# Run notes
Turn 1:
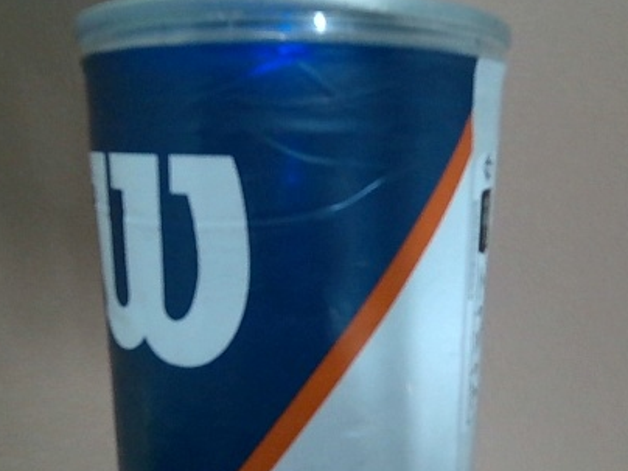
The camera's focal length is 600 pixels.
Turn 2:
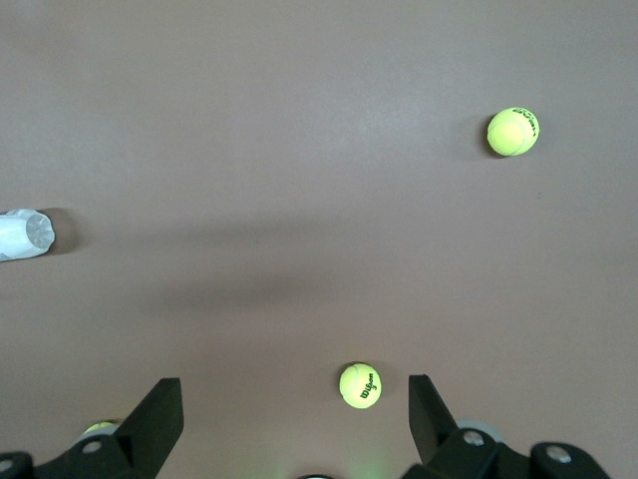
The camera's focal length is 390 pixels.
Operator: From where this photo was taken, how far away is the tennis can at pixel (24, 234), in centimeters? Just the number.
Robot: 54.7
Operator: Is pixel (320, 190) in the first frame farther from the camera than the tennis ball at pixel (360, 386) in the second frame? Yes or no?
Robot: no
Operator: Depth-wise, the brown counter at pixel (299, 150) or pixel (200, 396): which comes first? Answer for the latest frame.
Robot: brown counter at pixel (299, 150)
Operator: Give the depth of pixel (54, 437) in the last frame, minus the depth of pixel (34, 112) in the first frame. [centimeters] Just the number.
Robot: 51.3
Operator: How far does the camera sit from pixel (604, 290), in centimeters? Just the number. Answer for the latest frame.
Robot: 62.9
